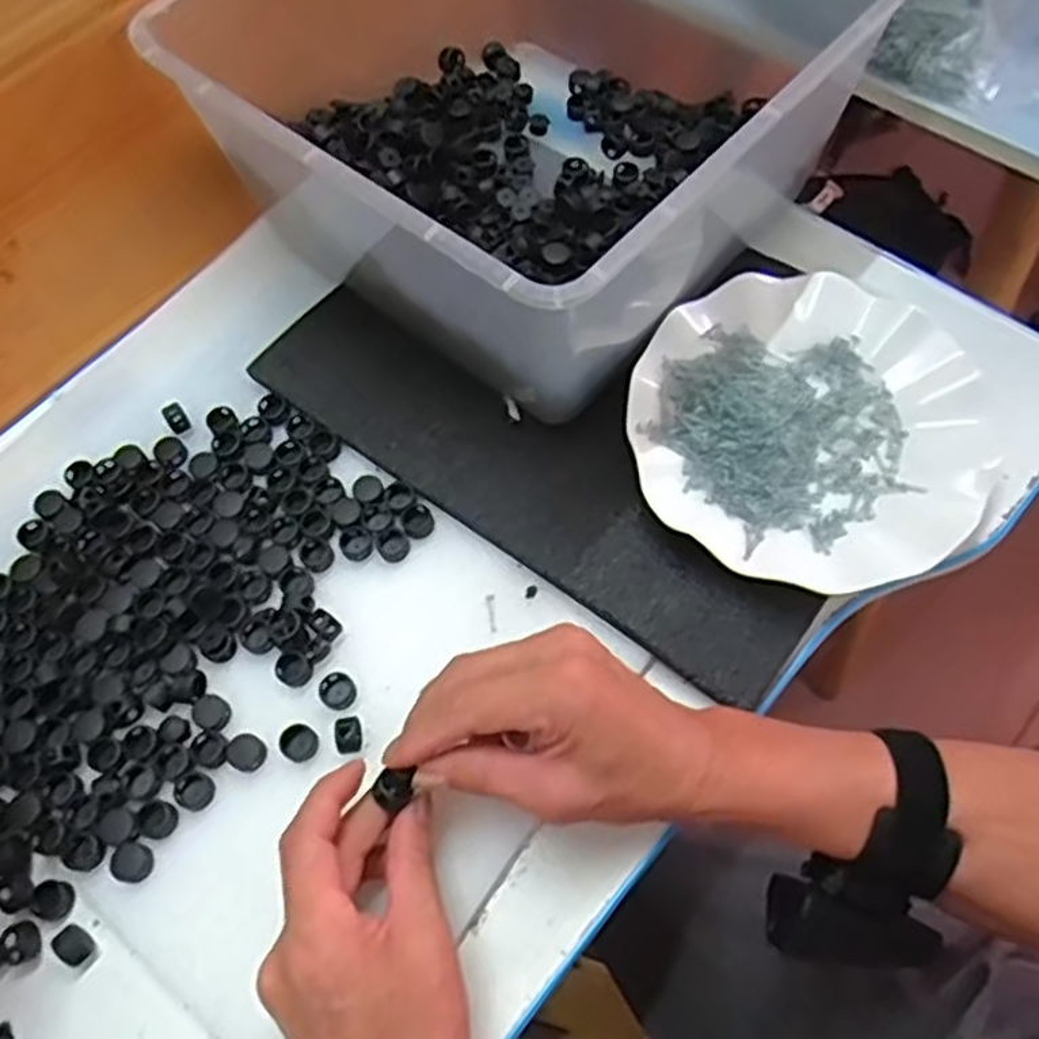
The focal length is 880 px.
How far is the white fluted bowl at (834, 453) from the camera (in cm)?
46.6
